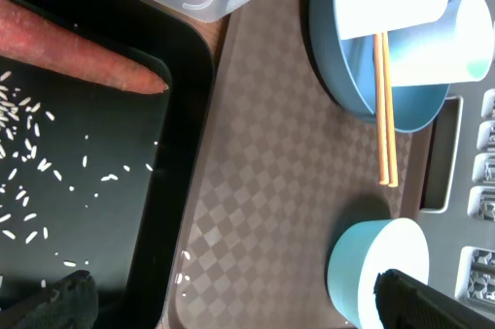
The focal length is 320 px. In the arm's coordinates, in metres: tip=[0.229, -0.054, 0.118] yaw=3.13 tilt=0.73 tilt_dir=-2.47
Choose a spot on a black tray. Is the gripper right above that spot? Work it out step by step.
Black tray: at (99, 233)
Going straight down, the gripper lands at: (121, 224)
Gap right in the picture ≈ -0.013 m
Gap up in the picture ≈ -0.004 m
Picture right, in the arm's axes = (cos(yaw), sin(yaw)) = (cos(3.13), sin(3.13)) = (-1.000, 0.012)
Picture up, in the arm's axes = (-sin(yaw), cos(yaw)) = (-0.012, -1.000)
Move = gap right · picture right + gap up · picture up = -0.013 · (-1.000, 0.012) + (-0.004) · (-0.012, -1.000) = (0.013, 0.004) m
New position = tip + move = (0.229, -0.054) + (0.013, 0.004) = (0.242, -0.050) m
Distance to move = √(0.013² + 0.004²) = 0.014 m
Lined up (within 0.02 m)? 0.014 < 0.02, so yes
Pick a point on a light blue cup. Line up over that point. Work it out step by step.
Light blue cup: at (380, 246)
Going straight down, the gripper lands at: (121, 224)
Gap right in the picture ≈ 0.207 m
Gap up in the picture ≈ -0.031 m
Picture right, in the arm's axes = (cos(yaw), sin(yaw)) = (cos(3.13), sin(3.13)) = (-1.000, 0.012)
Picture up, in the arm's axes = (-sin(yaw), cos(yaw)) = (-0.012, -1.000)
Move = gap right · picture right + gap up · picture up = 0.207 · (-1.000, 0.012) + (-0.031) · (-0.012, -1.000) = (-0.207, 0.033) m
New position = tip + move = (0.229, -0.054) + (-0.207, 0.033) = (0.022, -0.021) m
Distance to move = √((-0.207)² + 0.033²) = 0.210 m
Lined up before moving (within 0.02 m)? 0.210 ≥ 0.02, so no
